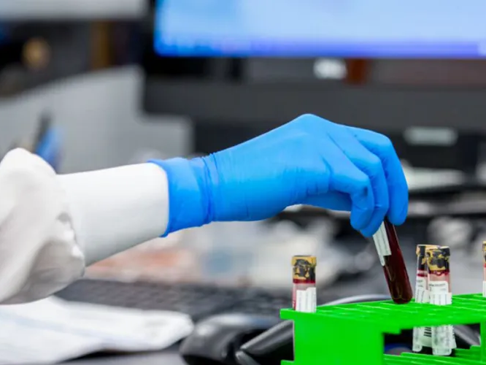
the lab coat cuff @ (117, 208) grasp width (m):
0.08
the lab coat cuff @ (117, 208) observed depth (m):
1.56
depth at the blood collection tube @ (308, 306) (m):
1.37
